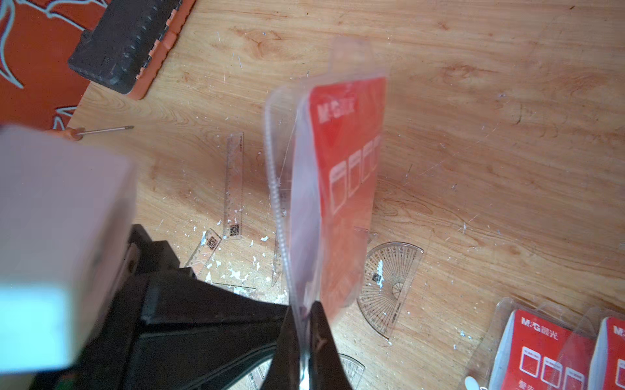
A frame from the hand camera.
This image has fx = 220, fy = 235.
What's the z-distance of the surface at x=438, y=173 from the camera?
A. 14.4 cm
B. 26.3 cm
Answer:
B. 26.3 cm
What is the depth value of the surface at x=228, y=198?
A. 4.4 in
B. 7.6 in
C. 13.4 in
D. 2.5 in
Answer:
C. 13.4 in
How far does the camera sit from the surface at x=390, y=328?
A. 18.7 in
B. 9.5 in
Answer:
B. 9.5 in
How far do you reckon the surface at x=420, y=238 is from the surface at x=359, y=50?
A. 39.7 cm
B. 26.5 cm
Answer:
B. 26.5 cm
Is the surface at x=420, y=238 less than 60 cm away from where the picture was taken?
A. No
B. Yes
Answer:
B. Yes
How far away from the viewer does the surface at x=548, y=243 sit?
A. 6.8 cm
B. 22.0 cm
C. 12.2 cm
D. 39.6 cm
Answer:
B. 22.0 cm
